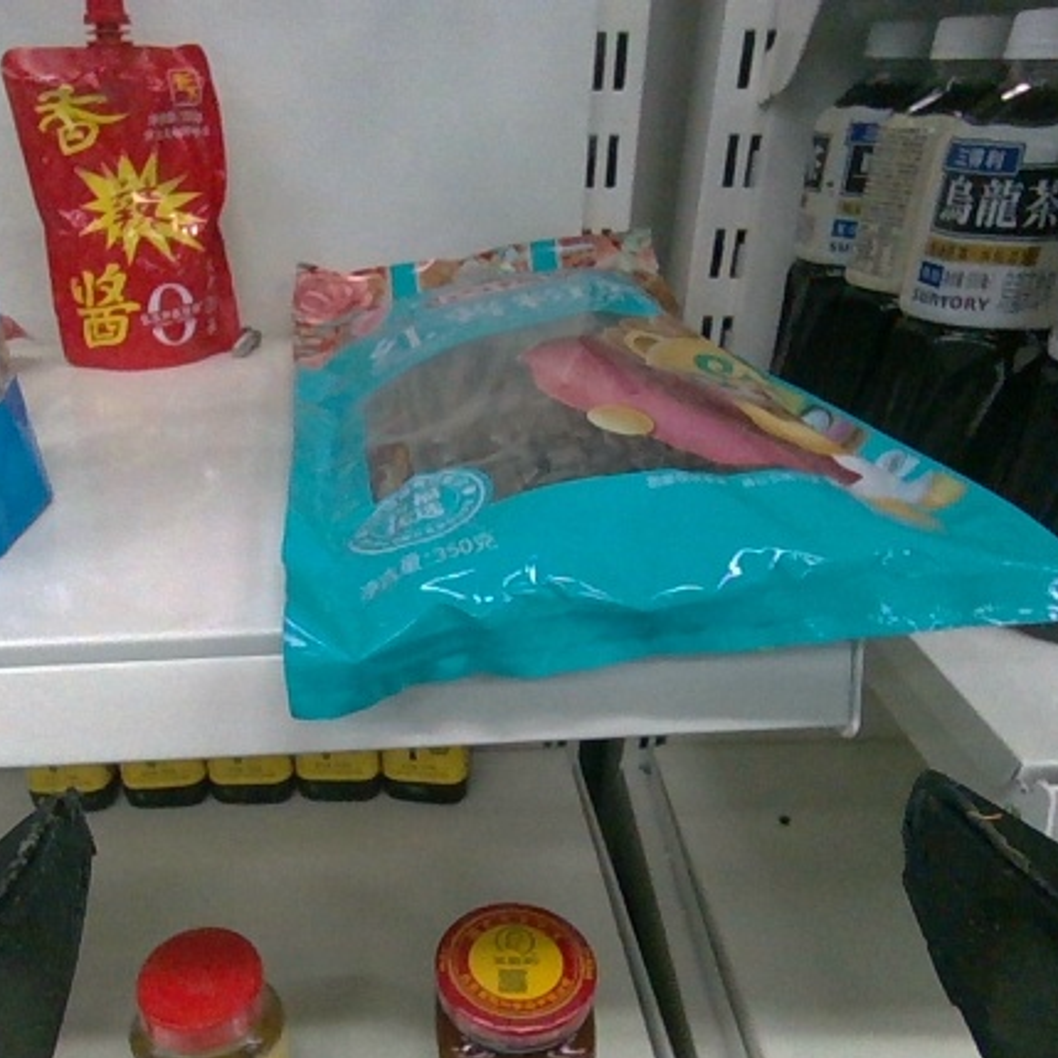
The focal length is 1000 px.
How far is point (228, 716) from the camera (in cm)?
28.3
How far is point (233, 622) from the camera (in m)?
0.289
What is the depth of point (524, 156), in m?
0.546
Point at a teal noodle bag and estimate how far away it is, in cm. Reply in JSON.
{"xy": [546, 482], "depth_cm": 28.0}
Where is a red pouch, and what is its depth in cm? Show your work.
Location: (119, 117)
Edges: (38, 203), (226, 161)
Size in the image = √((226 - 38)² + (203 - 161)²) = 193 px
Physical size ≈ 9.5 cm
Distance from the camera = focal length × physical size / size in the image = 1000 × 9.5 / 193 = 49.2 cm
